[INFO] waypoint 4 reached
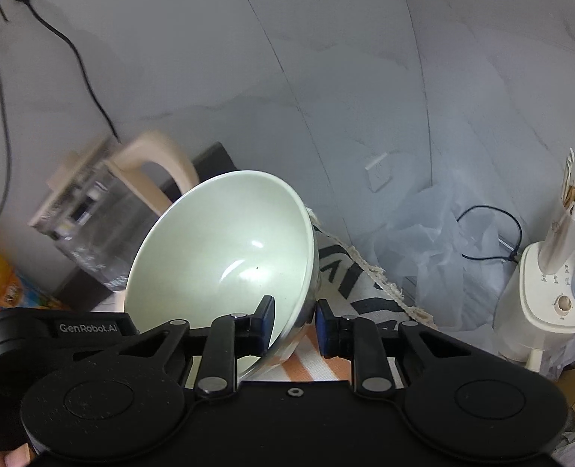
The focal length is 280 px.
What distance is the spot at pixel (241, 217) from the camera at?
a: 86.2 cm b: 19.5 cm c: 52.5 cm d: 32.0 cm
b
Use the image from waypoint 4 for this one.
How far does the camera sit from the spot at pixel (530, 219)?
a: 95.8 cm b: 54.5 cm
b
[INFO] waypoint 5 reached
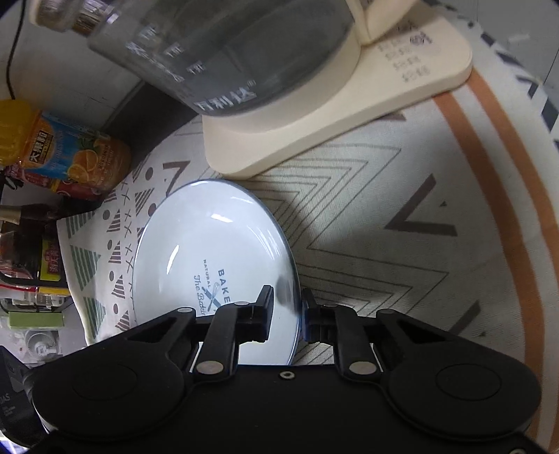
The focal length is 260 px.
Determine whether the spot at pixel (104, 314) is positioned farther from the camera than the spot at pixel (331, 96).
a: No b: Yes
b
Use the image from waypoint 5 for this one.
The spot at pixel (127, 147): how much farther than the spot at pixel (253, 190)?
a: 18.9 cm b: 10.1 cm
b
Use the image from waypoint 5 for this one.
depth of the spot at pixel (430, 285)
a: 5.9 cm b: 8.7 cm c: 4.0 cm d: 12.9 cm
d
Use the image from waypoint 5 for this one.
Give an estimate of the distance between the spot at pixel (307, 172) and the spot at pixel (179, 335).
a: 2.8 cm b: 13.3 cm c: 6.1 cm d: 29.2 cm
b
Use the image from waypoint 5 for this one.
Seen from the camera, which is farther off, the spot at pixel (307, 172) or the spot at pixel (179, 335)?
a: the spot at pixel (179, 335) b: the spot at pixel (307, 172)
b
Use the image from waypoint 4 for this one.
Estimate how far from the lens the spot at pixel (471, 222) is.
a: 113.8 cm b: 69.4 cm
b
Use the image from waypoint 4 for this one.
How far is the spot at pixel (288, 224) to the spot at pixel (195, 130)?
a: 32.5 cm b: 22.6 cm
a
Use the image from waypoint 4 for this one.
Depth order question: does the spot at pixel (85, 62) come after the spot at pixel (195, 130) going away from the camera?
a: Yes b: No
b
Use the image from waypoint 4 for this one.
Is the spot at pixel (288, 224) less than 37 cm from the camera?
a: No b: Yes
b
